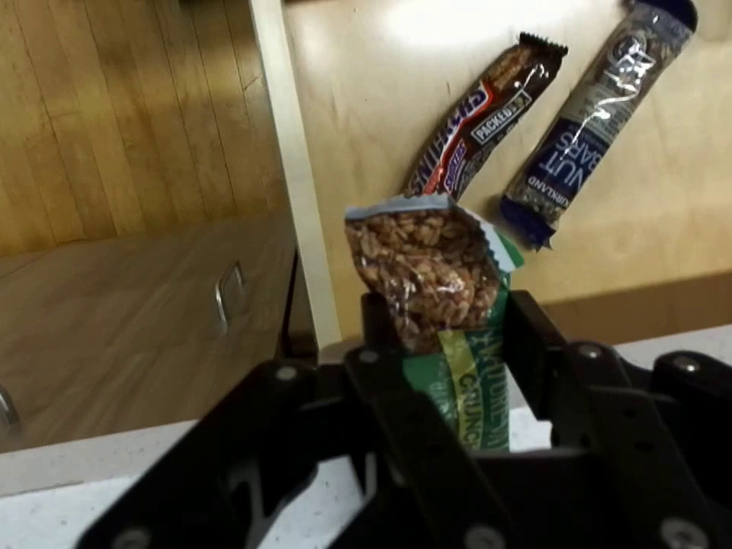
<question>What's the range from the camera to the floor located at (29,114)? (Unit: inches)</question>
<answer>37.6 inches</answer>
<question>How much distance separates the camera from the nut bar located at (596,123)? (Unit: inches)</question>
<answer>13.3 inches</answer>
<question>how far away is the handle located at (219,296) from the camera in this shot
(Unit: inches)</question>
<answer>18.6 inches</answer>
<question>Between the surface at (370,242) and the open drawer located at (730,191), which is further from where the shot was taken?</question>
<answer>The open drawer located at (730,191)</answer>
